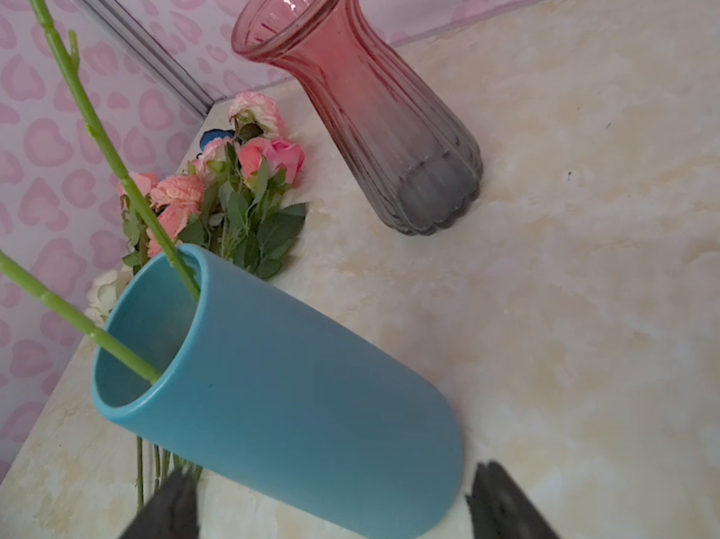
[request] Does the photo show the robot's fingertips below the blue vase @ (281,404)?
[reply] yes
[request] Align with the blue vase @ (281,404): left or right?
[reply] left
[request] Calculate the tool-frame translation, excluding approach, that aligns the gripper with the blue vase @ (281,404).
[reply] left 0.7 in; down 2.7 in
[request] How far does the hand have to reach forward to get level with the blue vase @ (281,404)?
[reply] roughly 3.3 in
